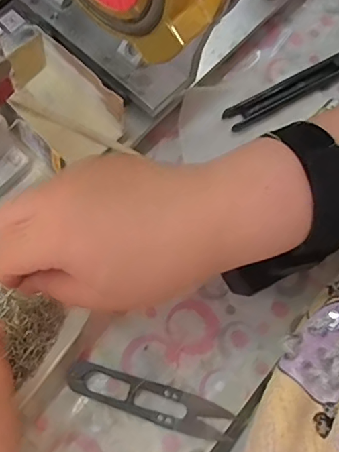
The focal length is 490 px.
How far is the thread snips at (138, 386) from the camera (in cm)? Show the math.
Edges: (66, 381), (232, 438)
True size ≈ 10.4 cm
Size in the image = √((232 - 66)² + (438 - 381)²) = 176 px
Depth = focal length · true size / size in the image = 490 · 10.4 / 176 = 29.0 cm
